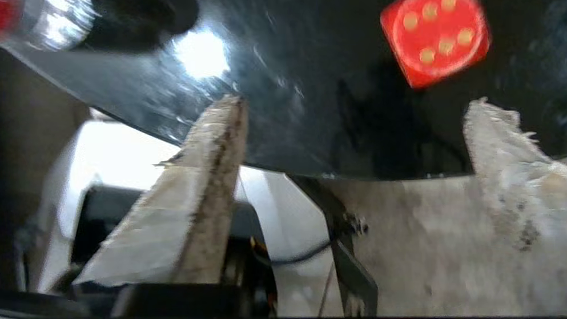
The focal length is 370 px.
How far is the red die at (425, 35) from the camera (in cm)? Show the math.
True size: about 5.4 cm
Opposite edges: (393, 52), (483, 8)
Size in the image = sqrt((483 - 393)^2 + (52 - 8)^2) = 100 px
Depth = focal length * true size / size in the image = 370 * 5.4 / 100 = 20.0 cm
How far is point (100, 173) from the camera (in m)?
0.607
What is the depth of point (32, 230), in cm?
64.3
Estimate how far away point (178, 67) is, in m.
0.290
